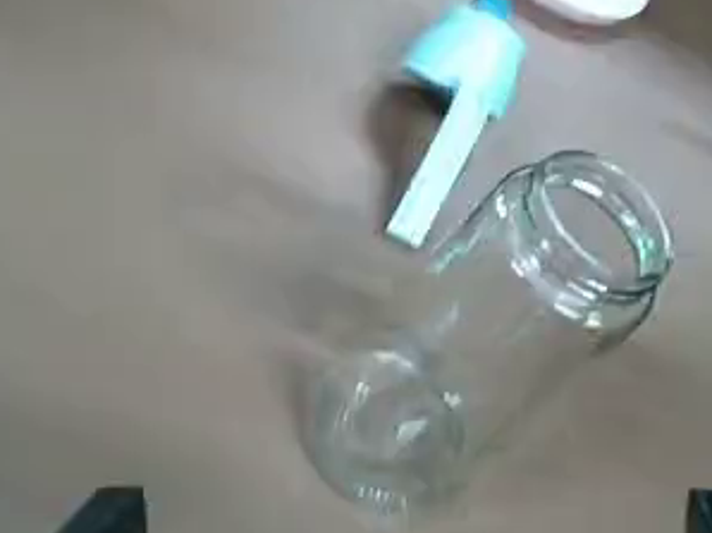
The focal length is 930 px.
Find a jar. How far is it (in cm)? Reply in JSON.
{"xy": [550, 273], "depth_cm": 30.3}
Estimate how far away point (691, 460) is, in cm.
50.2
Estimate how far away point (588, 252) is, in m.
0.307
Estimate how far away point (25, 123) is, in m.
0.411
